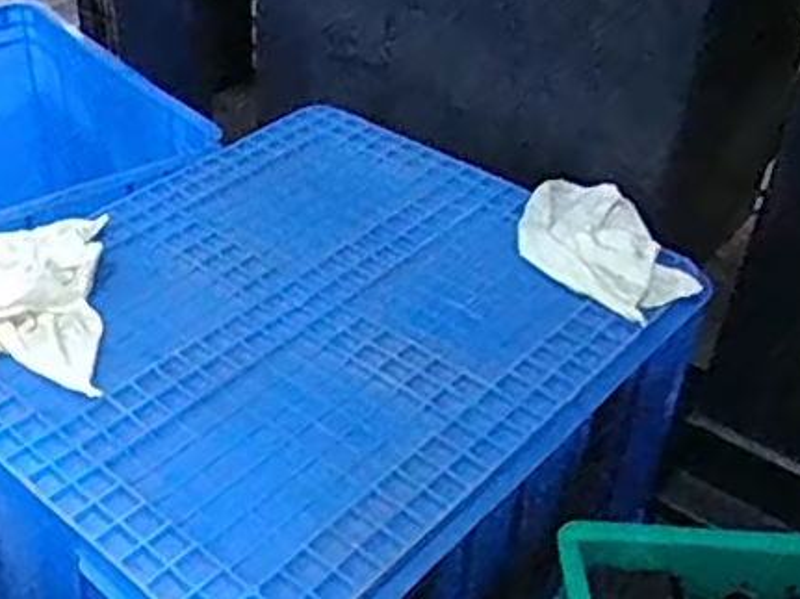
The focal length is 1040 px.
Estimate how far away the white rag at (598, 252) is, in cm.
90.5
